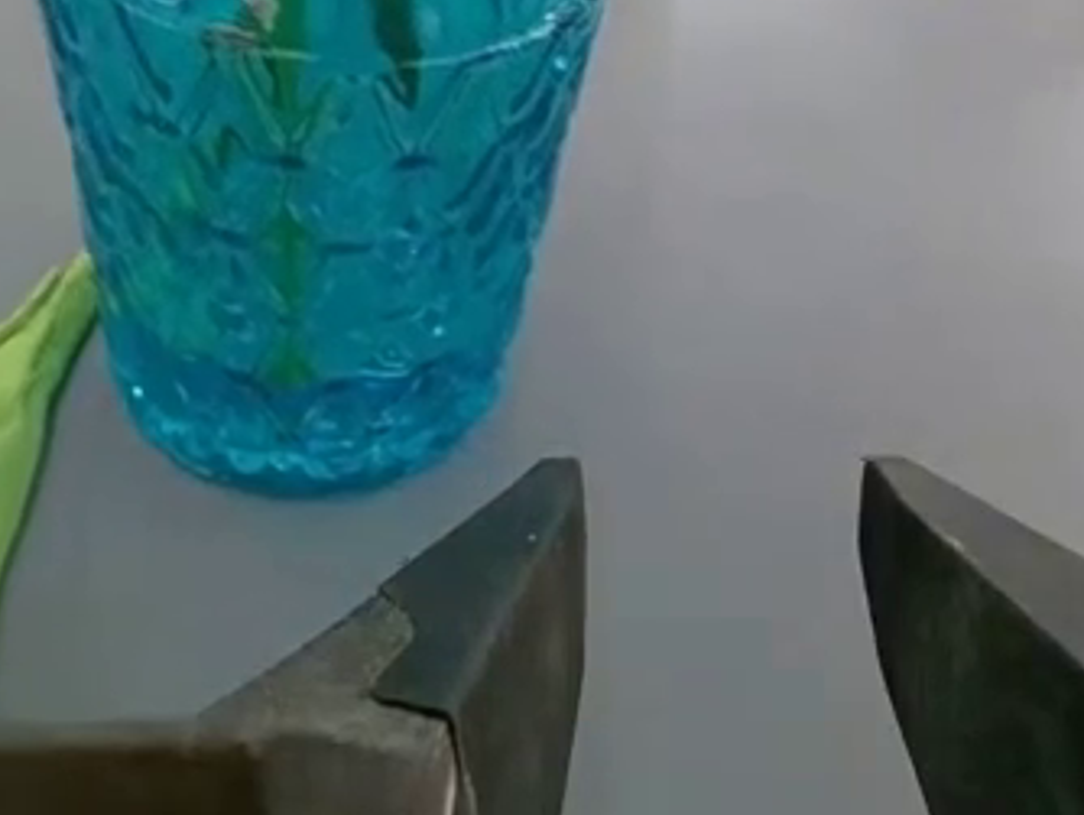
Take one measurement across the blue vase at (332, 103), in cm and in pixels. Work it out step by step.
Actual span ≈ 5.9 cm
Opposite edges: (74, 153), (587, 54)
Span in pixels = √((587 - 74)² + (153 - 54)²) = 522 px
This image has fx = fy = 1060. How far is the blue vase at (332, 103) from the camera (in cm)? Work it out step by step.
Distance = focal length × actual span / span in pixels = 1060 × 5.9 / 522 = 12.0 cm
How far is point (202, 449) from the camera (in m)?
0.151
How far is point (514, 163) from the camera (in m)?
0.124
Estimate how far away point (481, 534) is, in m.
0.086
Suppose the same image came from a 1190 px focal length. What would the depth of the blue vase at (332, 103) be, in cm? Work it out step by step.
Distance = focal length × actual span / span in pixels = 1190 × 5.9 / 522 = 13.5 cm
